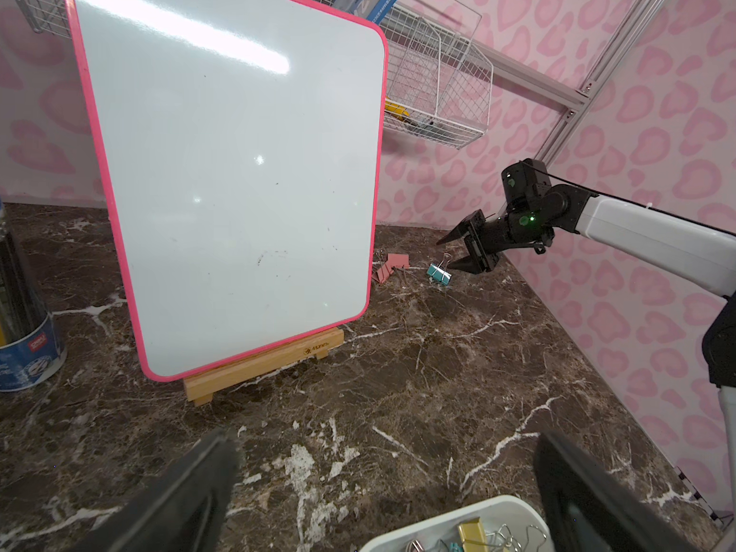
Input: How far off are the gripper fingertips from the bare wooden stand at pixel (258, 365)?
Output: 12.4 inches
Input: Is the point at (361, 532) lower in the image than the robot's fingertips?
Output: yes
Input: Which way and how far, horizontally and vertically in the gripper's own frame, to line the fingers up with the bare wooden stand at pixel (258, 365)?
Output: left by 5.8 inches / down by 6.9 inches
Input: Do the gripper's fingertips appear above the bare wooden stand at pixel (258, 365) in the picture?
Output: no
